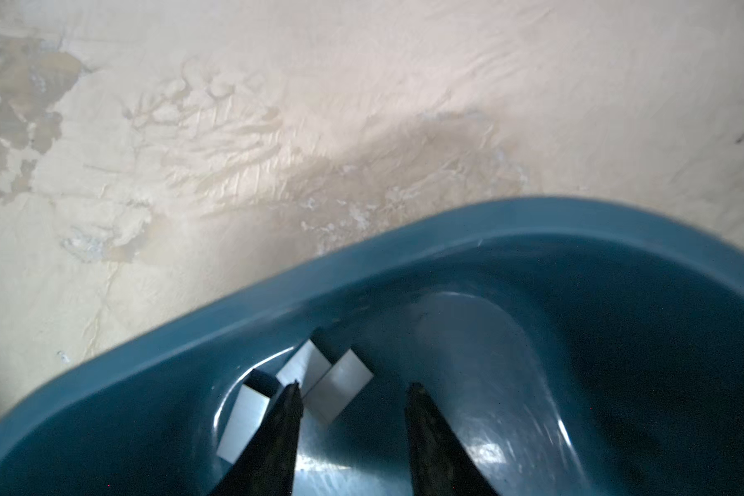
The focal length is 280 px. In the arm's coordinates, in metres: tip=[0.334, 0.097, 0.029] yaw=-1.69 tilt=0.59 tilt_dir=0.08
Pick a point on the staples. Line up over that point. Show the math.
Staples: pixel (305, 365)
Going straight down, the gripper lands at: (352, 397)
Offset right in the picture ≈ -0.017 m
Offset up in the picture ≈ 0.010 m
Picture right, in the arm's axes = (cos(yaw), sin(yaw)) = (cos(-1.69), sin(-1.69)) = (-0.119, -0.993)
Picture up, in the arm's axes = (-sin(yaw), cos(yaw)) = (0.993, -0.119)
Move = offset right * picture right + offset up * picture up = -0.017 * (-0.119, -0.993) + 0.010 * (0.993, -0.119) = (0.012, 0.016) m
Target = tip + move = (0.334, 0.097) + (0.012, 0.016) = (0.346, 0.113) m
Distance to move = sqrt(0.012^2 + 0.016^2) = 0.02000 m
Already lined up (within 0.02 m)? 0.02000 >= 0.02, so no
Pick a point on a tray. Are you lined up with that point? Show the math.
Tray: pixel (390, 245)
Going straight down, the gripper lands at: (352, 397)
Offset right in the picture ≈ 0.014 m
Offset up in the picture ≈ 0.045 m
Picture right, in the arm's axes = (cos(yaw), sin(yaw)) = (cos(-1.69), sin(-1.69)) = (-0.119, -0.993)
Picture up, in the arm's axes = (-sin(yaw), cos(yaw)) = (0.993, -0.119)
Move = offset right * picture right + offset up * picture up = 0.014 * (-0.119, -0.993) + 0.045 * (0.993, -0.119) = (0.043, -0.019) m
Target = tip + move = (0.334, 0.097) + (0.043, -0.019) = (0.377, 0.078) m
Distance to move = sqrt(0.043^2 + (-0.019)^2) = 0.047 m
Lined up (within 0.02 m)? 0.047 >= 0.02, so no
